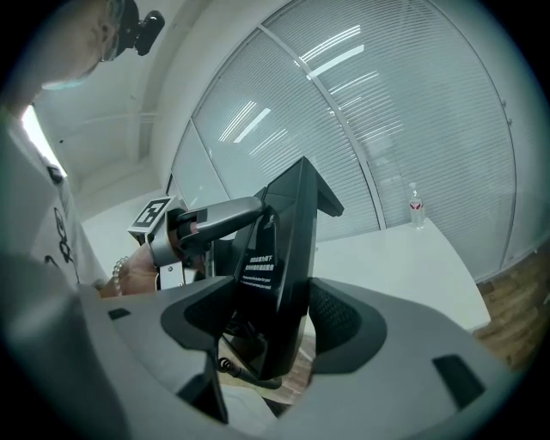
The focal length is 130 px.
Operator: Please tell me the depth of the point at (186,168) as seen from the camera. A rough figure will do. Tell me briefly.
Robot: About 149 centimetres.
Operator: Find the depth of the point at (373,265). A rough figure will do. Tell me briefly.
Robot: Its depth is about 49 centimetres.
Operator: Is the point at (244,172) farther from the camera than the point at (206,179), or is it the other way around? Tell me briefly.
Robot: Probably the point at (206,179).
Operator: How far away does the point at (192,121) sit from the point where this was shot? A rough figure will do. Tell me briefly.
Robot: It's roughly 108 centimetres from the lens.
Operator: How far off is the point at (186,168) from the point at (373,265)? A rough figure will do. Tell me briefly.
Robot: About 212 centimetres, straight-line.
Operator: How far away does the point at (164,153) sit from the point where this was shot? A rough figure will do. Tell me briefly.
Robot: The depth is 171 centimetres.
